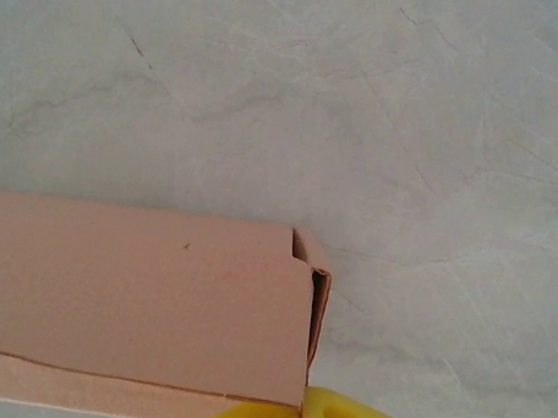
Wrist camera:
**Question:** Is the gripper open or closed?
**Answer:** The yellow gripper tips appear to be close together, but it cannot be determined for certain whether the gripper is fully closed.

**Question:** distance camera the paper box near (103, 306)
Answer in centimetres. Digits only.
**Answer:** 9.8

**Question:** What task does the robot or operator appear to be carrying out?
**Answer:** The gripper appears to be approaching or handling a cardboard box on a marbled surface.

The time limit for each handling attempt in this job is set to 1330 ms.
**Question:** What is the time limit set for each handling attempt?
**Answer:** The time limit for each handling attempt is 1330 ms.

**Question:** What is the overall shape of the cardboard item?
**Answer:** The cardboard item has an elongated rectangular shape.

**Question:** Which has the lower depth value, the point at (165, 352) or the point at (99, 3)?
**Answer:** point at (165, 352)

